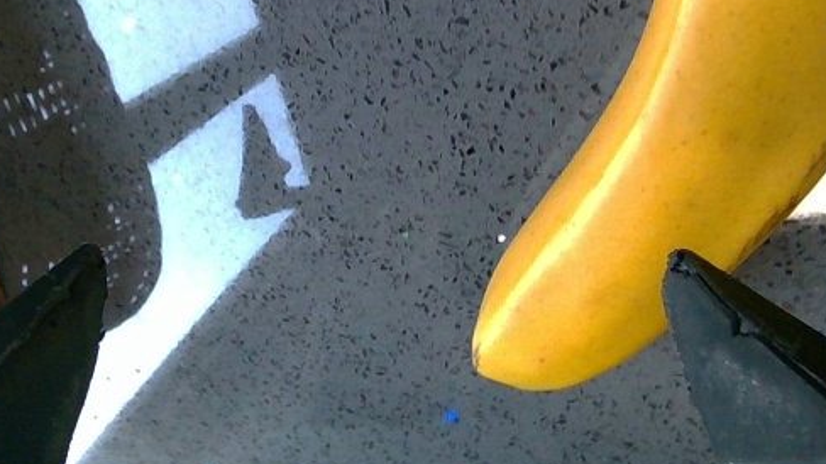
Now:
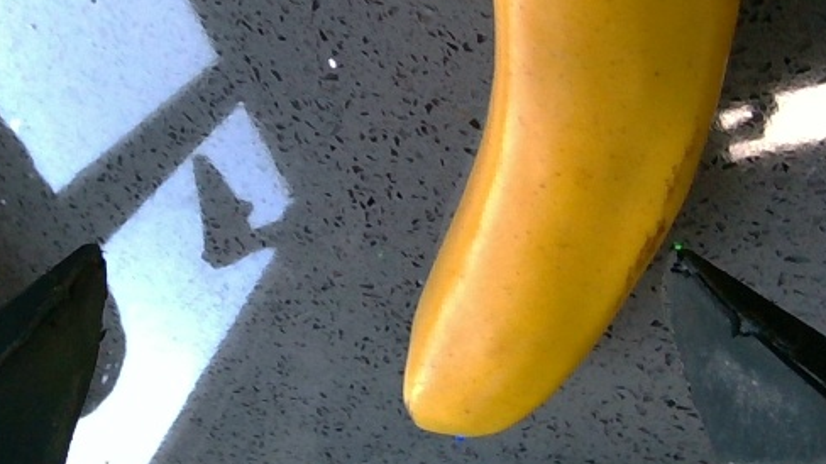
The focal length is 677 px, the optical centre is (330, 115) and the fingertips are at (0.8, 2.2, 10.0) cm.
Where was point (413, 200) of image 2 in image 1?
[514, 156]
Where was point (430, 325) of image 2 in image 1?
[524, 270]
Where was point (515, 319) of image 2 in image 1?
[620, 272]
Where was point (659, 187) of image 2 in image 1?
[803, 161]
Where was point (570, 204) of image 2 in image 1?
[707, 165]
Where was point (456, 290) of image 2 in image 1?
[563, 237]
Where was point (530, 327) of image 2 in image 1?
[633, 283]
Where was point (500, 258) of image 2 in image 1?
[620, 209]
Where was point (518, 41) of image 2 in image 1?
out of view
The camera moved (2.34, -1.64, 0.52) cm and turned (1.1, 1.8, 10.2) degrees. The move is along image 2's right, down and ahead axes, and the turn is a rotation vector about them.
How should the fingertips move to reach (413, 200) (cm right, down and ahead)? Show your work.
In image 1: (514, 156)
Lens distortion: small
Without the rotation = (514, 156) rotated by (-1.1, -1.8, -10.2) degrees = (497, 137)
Shift in x = 497 - 413 = 84 px
Pixels from centre = 497 - 330 = 167 px
Depth = (focal length · move right - pixels from centre · move ahead) / shift = (677 · 2.34 - 167 · 0.52) / 84 = (1584.18 - 86.84) / 84 = 1497.34 / 84 = 17.8 cm
Right of the camera = (x - centre x) · depth / focal length = (413 - 330) · 17.8 / 677 = 2.2 cm
Down from the camera = (y - centre y) · depth / focal length = (200 - 115) · 17.8 / 677 = 2.2 cm
From the fingertips = (right, down, depth) - fingertips = (2.2, 2.2, 17.8) - (0.8, 2.2, 10.0) = (1.4, 0.0, 7.8) cm
Between the fingers? no
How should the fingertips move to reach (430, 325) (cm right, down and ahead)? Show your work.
In image 1: (524, 270)
Lens distortion: small
Without the rotation = (524, 270) rotated by (-1.1, -1.8, -10.2) degrees = (527, 247)
Shift in x = 527 - 430 = 97 px
Pixels from centre = 527 - 330 = 197 px
Depth = (focal length · move right - pixels from centre · move ahead) / shift = (677 · 2.34 - 197 · 0.52) / 97 = (1584.18 - 102.44) / 97 = 1481.74 / 97 = 15.3 cm
Right of the camera = (x - centre x) · depth / focal length = (430 - 330) · 15.3 / 677 = 2.3 cm
Down from the camera = (y - centre y) · depth / focal length = (325 - 115) · 15.3 / 677 = 4.7 cm
From the fingertips = (right, down, depth) - fingertips = (2.3, 4.7, 15.3) - (0.8, 2.2, 10.0) = (1.5, 2.5, 5.3) cm
Between the fingers? no
